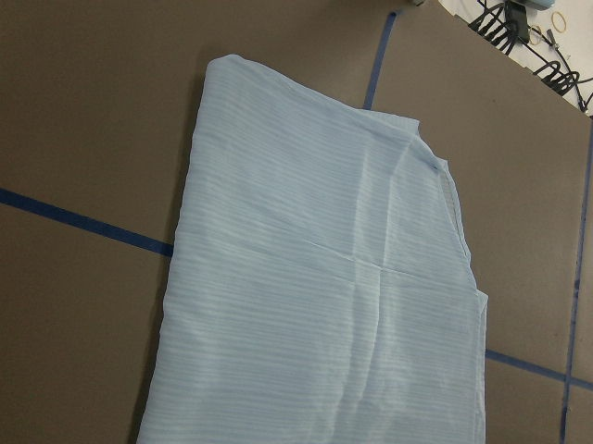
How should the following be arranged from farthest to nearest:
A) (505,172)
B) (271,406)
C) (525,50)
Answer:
1. (525,50)
2. (505,172)
3. (271,406)

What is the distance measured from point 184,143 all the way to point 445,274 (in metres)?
0.32

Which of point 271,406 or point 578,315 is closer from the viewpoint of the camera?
point 271,406

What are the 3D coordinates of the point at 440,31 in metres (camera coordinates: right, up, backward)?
(0.181, 0.243, -0.542)

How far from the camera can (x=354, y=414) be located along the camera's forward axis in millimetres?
417

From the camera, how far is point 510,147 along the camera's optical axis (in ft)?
1.90

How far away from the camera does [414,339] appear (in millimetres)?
453

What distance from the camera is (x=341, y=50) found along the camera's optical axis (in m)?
0.47

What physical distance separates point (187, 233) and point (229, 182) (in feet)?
0.20

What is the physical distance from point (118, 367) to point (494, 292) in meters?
0.43

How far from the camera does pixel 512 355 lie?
528mm

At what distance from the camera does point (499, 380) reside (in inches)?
20.18

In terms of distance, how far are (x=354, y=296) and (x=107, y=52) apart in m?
0.31

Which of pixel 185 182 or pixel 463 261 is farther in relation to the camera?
pixel 463 261

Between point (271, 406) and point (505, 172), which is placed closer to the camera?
point (271, 406)

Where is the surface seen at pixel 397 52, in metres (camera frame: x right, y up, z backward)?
(0.117, 0.202, -0.504)

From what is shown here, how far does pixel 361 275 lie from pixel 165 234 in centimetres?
19.6

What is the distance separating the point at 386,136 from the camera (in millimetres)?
476

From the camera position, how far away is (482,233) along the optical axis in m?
0.53

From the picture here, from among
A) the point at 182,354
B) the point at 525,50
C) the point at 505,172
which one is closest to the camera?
the point at 182,354

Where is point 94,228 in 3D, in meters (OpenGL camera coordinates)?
(-0.156, -0.003, -0.333)

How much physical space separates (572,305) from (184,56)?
0.59 m

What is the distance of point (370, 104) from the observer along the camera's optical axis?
475 millimetres
